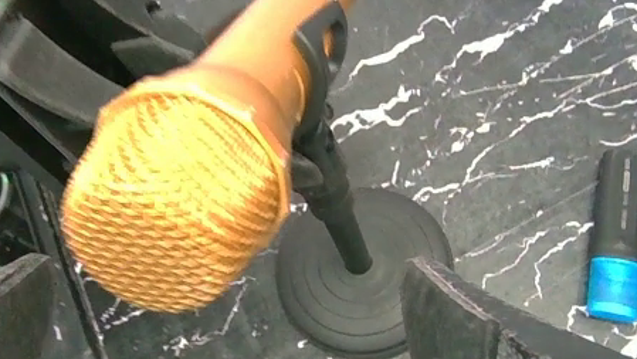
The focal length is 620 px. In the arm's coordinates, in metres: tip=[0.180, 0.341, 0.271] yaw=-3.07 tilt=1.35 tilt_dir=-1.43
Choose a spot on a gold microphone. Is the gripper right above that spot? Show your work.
Gold microphone: at (175, 207)
Where the gripper would land: (225, 269)
Error right in the image ≈ 0.002 m
Error up in the image ≈ 0.000 m
Image right, in the arm's axes = (cos(yaw), sin(yaw)) = (cos(-3.07), sin(-3.07)) = (-0.997, -0.072)
Image up, in the arm's axes = (-sin(yaw), cos(yaw)) = (0.072, -0.997)
Move = error right × image right + error up × image up = 0.002 × (-0.997, -0.072) + 0.000 × (0.072, -0.997) = (-0.002, 0.000) m
Goal = tip + move = (0.180, 0.341) + (-0.002, 0.000) = (0.178, 0.341) m
Length of the move = √((-0.002)² + 0.000²) = 0.002 m
Lined up (within 0.02 m)? 0.002 < 0.02, so yes
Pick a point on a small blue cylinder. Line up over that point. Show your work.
Small blue cylinder: at (613, 278)
Where the gripper would land: (225, 269)
Error right in the image ≈ 0.146 m
Error up in the image ≈ 0.060 m
Image right, in the arm's axes = (cos(yaw), sin(yaw)) = (cos(-3.07), sin(-3.07)) = (-0.997, -0.072)
Image up, in the arm's axes = (-sin(yaw), cos(yaw)) = (0.072, -0.997)
Move = error right × image right + error up × image up = 0.146 × (-0.997, -0.072) + 0.060 × (0.072, -0.997) = (-0.141, -0.070) m
Goal = tip + move = (0.180, 0.341) + (-0.141, -0.070) = (0.039, 0.271) m
Length of the move = √((-0.141)² + (-0.070)²) = 0.157 m
Lined up before the move (within 0.02 m)? 0.157 ≥ 0.02, so no
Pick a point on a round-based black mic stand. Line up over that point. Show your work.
Round-based black mic stand: at (351, 331)
Where the gripper would land: (225, 269)
Error right in the image ≈ -0.005 m (measured in the arm's xy plane; from this camera angle, the point appears right of the landing spot)
Error up in the image ≈ 0.044 m (measured in the arm's xy plane; from this camera angle, the point appears below the landing spot)
Image right, in the arm's axes = (cos(yaw), sin(yaw)) = (cos(-3.07), sin(-3.07)) = (-0.997, -0.072)
Image up, in the arm's axes = (-sin(yaw), cos(yaw)) = (0.072, -0.997)
Move = error right × image right + error up × image up = -0.005 × (-0.997, -0.072) + 0.044 × (0.072, -0.997) = (0.008, -0.044) m
Goal = tip + move = (0.180, 0.341) + (0.008, -0.044) = (0.188, 0.297) m
Length of the move = √(0.008² + (-0.044)²) = 0.045 m
Lined up before the move (within 0.02 m)? 0.045 ≥ 0.02, so no
